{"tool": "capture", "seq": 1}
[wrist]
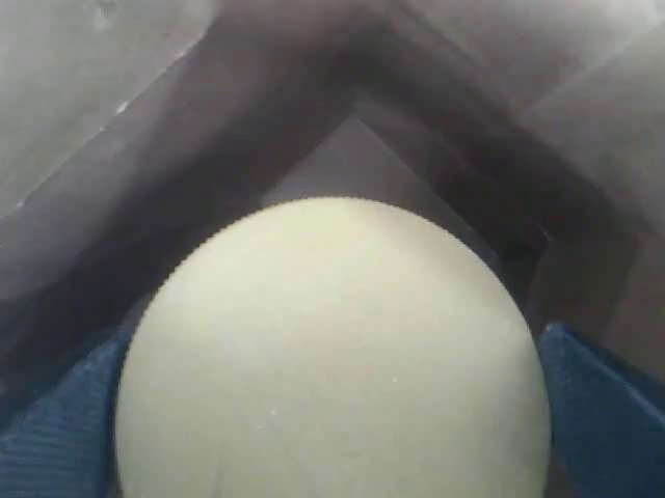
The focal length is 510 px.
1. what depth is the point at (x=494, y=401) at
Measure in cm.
8 cm
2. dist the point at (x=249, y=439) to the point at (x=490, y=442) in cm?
4 cm
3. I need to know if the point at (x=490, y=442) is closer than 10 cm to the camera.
yes
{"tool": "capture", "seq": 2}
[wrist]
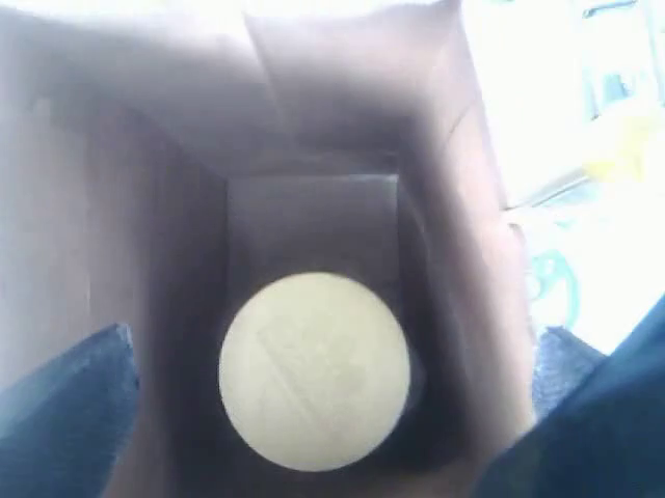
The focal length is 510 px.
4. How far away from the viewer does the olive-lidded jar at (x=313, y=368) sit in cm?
25 cm
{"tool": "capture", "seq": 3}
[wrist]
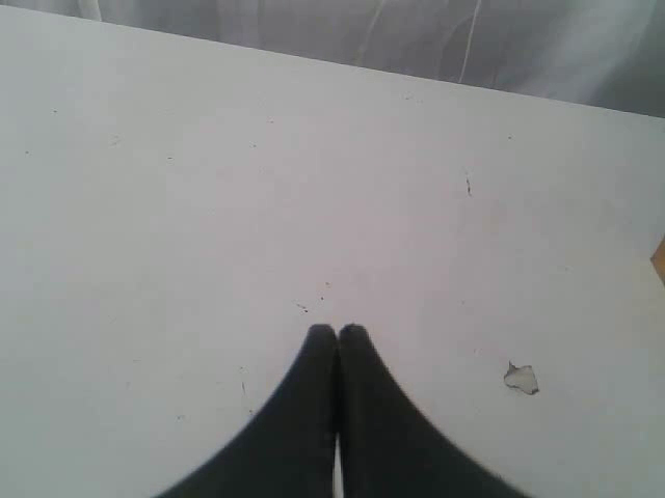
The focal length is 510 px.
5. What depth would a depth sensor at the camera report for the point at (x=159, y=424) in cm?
25 cm
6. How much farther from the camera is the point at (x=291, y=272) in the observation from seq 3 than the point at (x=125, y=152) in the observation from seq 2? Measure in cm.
11 cm
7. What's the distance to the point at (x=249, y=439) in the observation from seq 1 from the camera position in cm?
7 cm
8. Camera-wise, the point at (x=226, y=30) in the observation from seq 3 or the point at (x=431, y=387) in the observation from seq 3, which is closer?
the point at (x=431, y=387) in the observation from seq 3
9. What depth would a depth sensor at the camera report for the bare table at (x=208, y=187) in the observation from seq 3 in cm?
42 cm
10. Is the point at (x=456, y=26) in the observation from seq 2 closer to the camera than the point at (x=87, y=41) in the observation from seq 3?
yes
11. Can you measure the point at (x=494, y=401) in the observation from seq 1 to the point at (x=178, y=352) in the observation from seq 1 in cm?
5 cm
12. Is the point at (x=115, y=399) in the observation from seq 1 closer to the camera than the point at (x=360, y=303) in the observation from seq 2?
yes
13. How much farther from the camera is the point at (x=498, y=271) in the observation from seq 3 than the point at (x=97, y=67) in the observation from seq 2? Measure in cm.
18 cm
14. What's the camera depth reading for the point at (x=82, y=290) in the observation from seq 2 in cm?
21 cm
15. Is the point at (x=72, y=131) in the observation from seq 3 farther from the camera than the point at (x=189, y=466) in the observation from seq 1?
yes
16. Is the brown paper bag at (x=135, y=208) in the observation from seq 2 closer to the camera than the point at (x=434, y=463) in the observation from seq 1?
no
